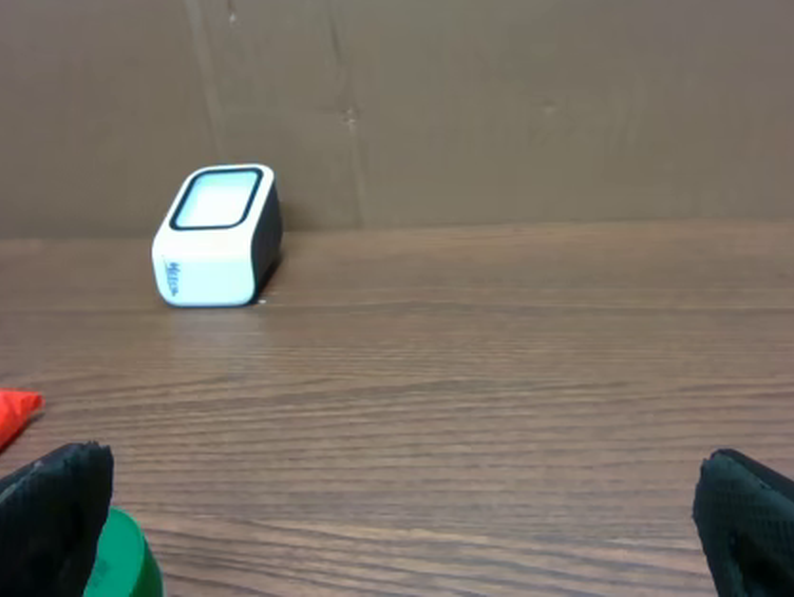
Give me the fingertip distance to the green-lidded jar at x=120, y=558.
16.2 centimetres.
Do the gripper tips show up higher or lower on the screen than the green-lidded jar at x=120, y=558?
Higher.
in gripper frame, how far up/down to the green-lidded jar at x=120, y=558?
10.8 centimetres down.
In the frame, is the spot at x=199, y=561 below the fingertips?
Yes.
